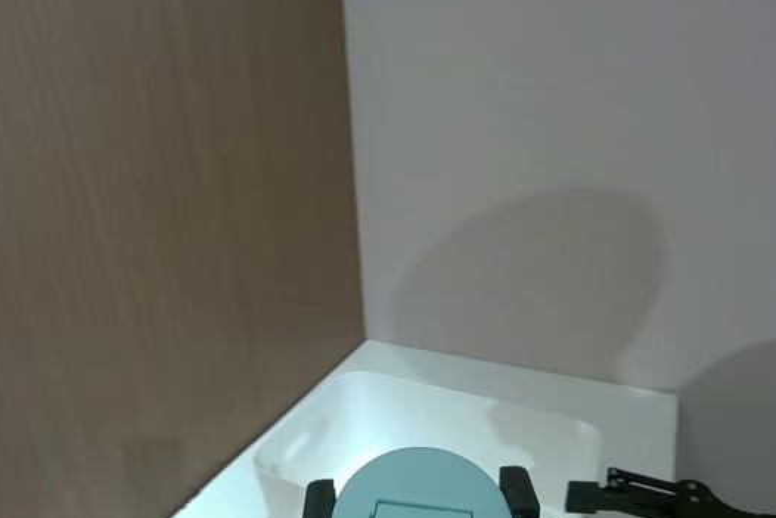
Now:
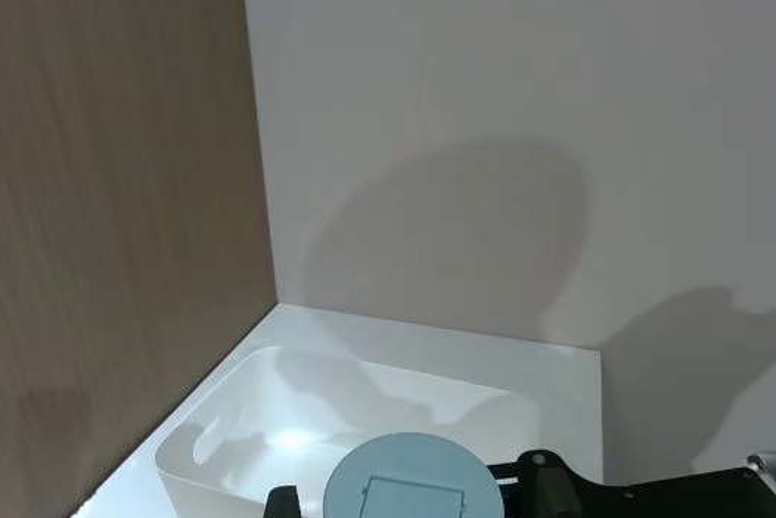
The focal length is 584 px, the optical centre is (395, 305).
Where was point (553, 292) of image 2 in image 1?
[628, 334]
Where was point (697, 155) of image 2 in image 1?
[769, 201]
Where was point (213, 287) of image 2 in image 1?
[308, 319]
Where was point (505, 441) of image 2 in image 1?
[570, 468]
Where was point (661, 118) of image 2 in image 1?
[731, 166]
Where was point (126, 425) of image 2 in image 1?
[228, 436]
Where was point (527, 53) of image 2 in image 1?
[598, 110]
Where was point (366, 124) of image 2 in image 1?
[450, 176]
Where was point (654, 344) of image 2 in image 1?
[733, 388]
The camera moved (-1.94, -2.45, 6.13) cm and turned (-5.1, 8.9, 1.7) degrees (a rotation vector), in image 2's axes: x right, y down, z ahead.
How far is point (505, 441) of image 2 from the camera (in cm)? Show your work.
In image 1: (570, 468)
Lens distortion: small
Without the rotation = (570, 468) rotated by (5.1, -8.9, -1.7) degrees = (476, 405)
Parallax in y = 405 - 441 = -36 px
Pixels from centre = 405 - 305 = 100 px
Depth = (focal length * move down - pixels from centre * move ahead) / parallax = (584 * (-2.45) - 100 * 6.13) / (-36) = (-1430.8 - 613) / (-36) = -2043.8 / (-36) = 56.8 cm
